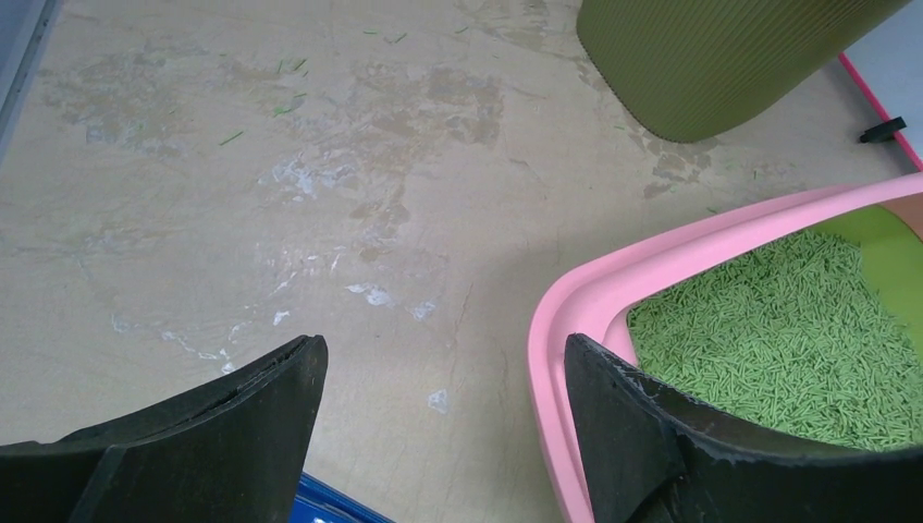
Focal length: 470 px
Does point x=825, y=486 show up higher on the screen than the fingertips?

no

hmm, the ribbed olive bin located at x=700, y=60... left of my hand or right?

right

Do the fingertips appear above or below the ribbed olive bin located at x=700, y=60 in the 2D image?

below

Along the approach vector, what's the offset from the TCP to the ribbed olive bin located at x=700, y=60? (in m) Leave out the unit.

0.293

